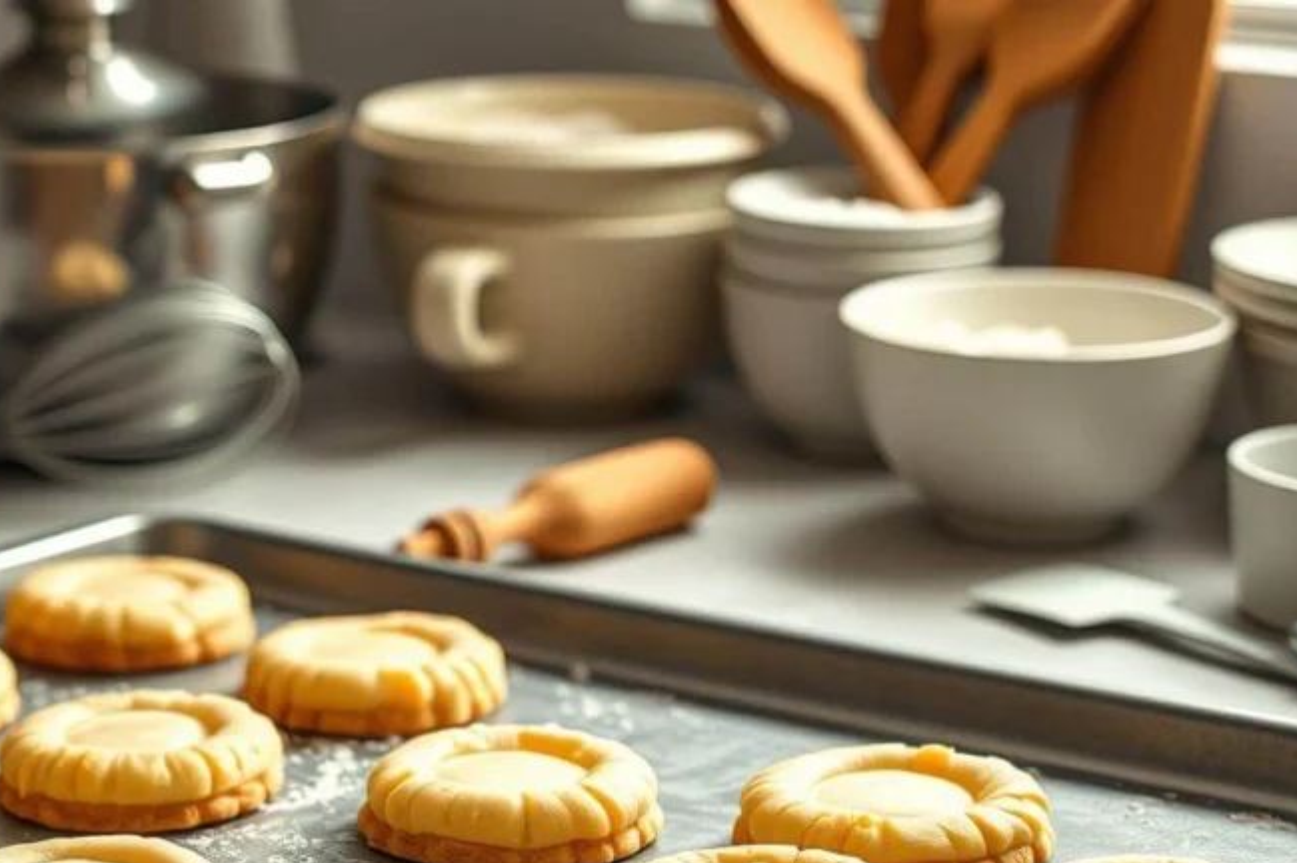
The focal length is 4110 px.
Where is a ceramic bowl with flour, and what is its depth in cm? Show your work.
Pixel: (1038, 392)
Edges: (858, 388), (1214, 396)
Size in the image = sqrt((1214 - 858)**2 + (396 - 388)**2) = 356 px
Real size ~ 11.4 cm
Distance from the camera = focal length * real size / size in the image = 4110 * 11.4 / 356 = 131.6 cm
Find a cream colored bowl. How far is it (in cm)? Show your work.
Pixel: (564, 144)
Edges: (356, 140), (782, 140)
Size in the image = 782 - 356 = 426 px
Real size ~ 15.2 cm
Distance from the camera = focal length * real size / size in the image = 4110 * 15.2 / 426 = 146.6 cm
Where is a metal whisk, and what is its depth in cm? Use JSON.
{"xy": [88, 404], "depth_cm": 139.5}
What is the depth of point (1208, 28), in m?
1.388
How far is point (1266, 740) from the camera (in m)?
1.120
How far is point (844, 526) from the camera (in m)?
1.372
